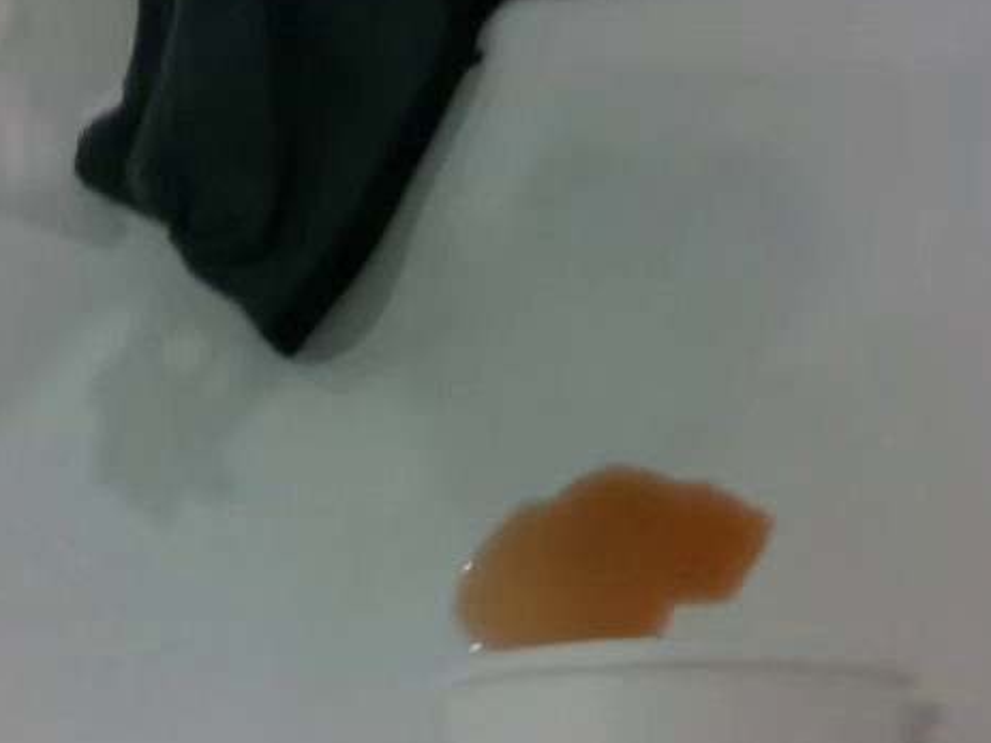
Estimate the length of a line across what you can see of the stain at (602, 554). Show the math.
Real size ≈ 5.8 cm
Endpoints: (465, 568), (770, 539)
Size in the image = √((770 - 465)² + (568 - 539)²) = 306 px
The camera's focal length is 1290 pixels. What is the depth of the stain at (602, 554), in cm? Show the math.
Distance = focal length · real size / size in the image = 1290 · 5.8 / 306 = 24.5 cm
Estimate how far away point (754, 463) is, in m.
0.25
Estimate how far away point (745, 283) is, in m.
0.27
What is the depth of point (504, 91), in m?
0.30
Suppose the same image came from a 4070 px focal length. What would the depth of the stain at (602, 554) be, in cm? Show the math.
Distance = focal length · real size / size in the image = 4070 · 5.8 / 306 = 77.1 cm
